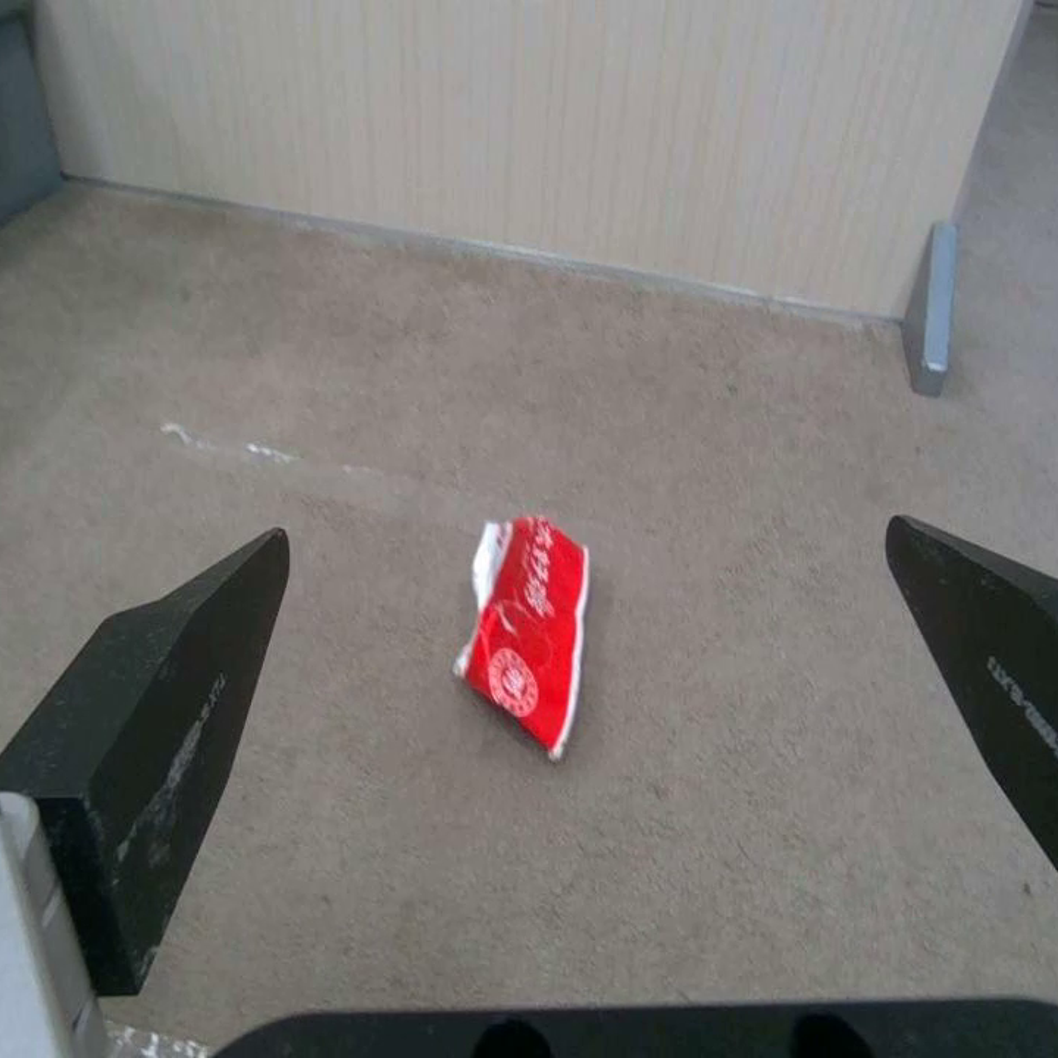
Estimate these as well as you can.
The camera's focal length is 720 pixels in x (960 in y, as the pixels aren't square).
Prompt: Longest visible extent of the crumpled red-and-white wrapper located at (526, 631)? Give it in millimeters.
Response: 151

